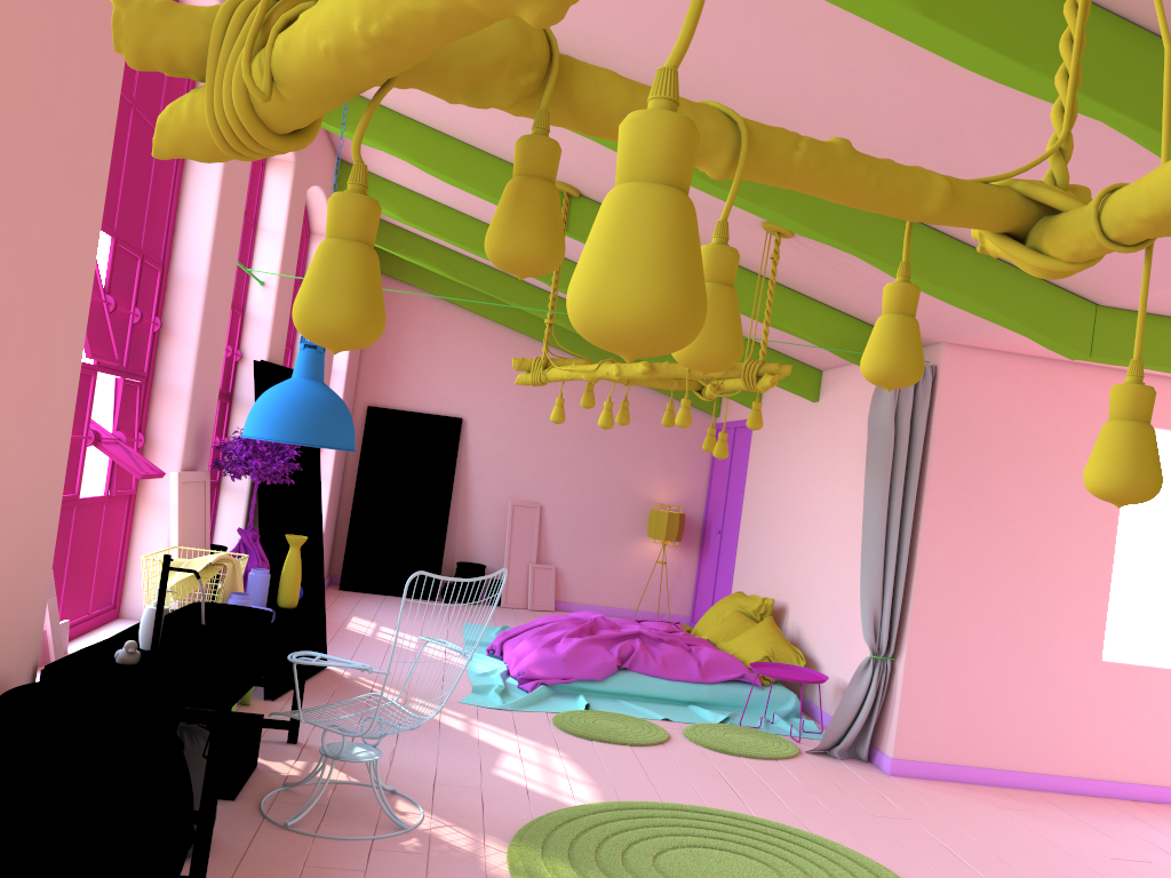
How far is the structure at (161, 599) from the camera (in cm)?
400.9
